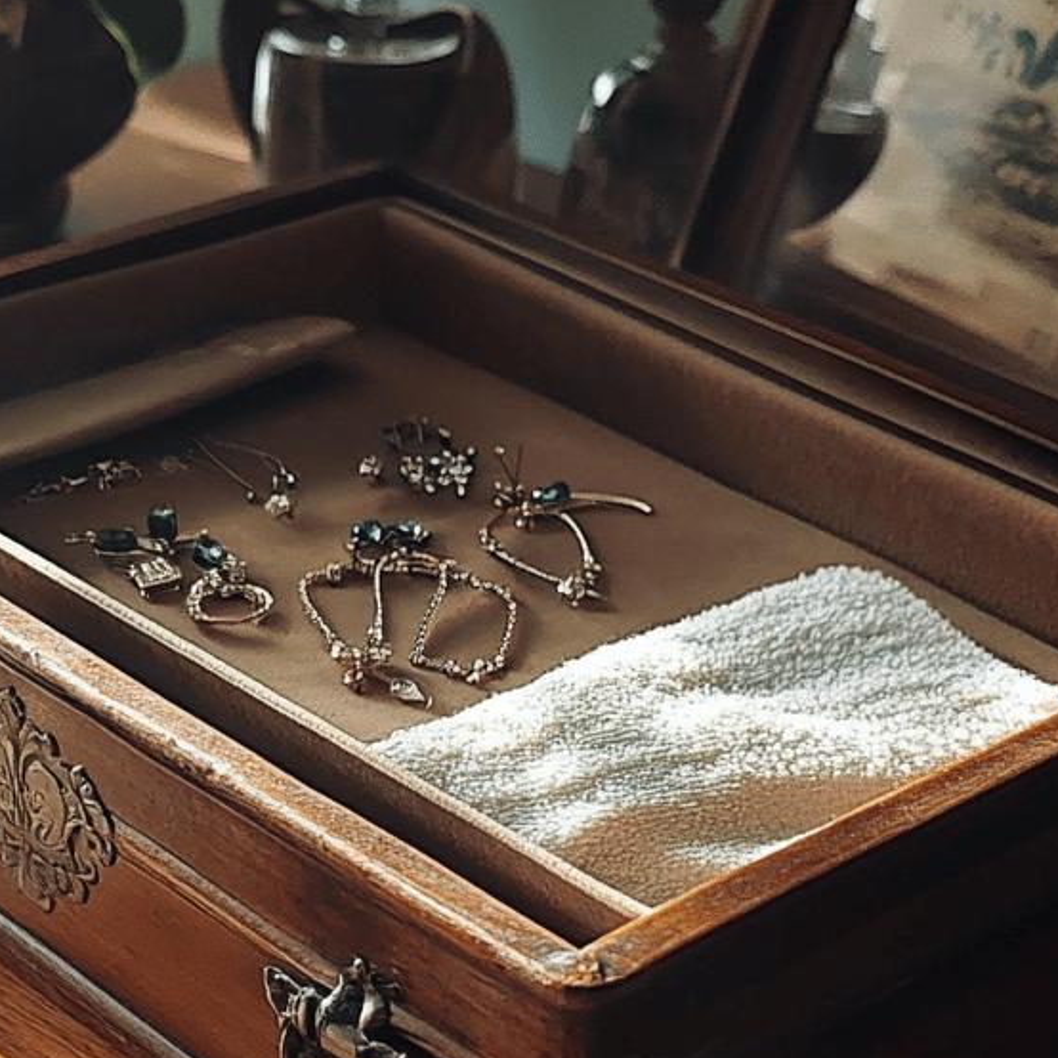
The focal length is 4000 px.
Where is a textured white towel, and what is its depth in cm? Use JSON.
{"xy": [728, 728], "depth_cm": 85.8}
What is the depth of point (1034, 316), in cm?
99.7
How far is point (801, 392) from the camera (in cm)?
95.2
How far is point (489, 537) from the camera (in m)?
0.953
